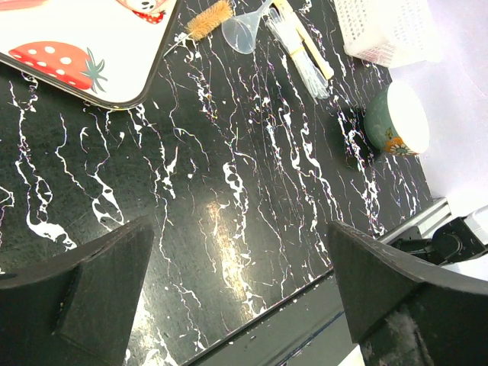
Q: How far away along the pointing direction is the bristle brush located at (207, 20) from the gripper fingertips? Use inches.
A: It's 14.1 in.
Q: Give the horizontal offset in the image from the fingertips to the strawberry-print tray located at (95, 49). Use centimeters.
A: It's 16.6 cm to the left.
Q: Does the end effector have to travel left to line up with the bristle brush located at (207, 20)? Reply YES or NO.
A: YES
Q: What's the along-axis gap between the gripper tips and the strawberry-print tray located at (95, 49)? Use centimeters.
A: About 24.6 cm.
